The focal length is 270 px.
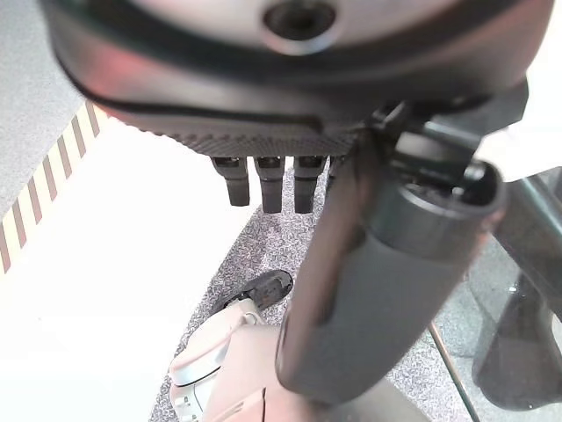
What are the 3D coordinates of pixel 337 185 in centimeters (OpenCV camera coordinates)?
(1.3, -1.1, 8.0)

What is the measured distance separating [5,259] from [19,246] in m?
0.04

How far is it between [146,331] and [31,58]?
0.73 meters

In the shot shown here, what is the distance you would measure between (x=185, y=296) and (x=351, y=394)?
0.54m

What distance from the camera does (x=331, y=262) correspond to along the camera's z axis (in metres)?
0.08

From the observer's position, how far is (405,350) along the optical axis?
0.08m

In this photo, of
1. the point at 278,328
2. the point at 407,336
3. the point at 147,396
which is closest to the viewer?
the point at 407,336

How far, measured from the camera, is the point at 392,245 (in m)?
0.06

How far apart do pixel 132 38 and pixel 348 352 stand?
0.10m

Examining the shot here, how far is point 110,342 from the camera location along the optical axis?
0.54 meters

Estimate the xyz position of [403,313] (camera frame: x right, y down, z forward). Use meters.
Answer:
(0.030, 0.025, 0.074)

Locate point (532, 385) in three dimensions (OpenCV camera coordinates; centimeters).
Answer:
(54.5, 37.4, 59.8)

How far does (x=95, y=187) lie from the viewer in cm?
59.9

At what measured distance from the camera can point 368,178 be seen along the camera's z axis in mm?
65

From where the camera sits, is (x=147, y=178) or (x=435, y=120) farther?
(x=147, y=178)

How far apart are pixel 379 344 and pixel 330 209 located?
45 mm

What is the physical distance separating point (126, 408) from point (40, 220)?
0.44 m

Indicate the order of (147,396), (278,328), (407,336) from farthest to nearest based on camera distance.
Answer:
(147,396)
(278,328)
(407,336)

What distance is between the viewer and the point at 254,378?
166mm

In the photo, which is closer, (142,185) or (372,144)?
(372,144)

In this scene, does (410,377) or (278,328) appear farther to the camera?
(410,377)

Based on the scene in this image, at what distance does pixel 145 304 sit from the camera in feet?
1.84

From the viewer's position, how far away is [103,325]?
0.55 m
